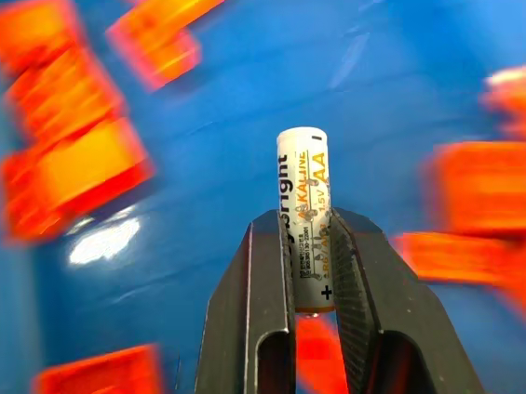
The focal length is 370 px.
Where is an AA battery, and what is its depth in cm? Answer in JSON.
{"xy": [303, 206], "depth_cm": 9.4}
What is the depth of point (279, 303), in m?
0.064
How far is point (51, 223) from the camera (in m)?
0.129
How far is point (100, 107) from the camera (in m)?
0.145
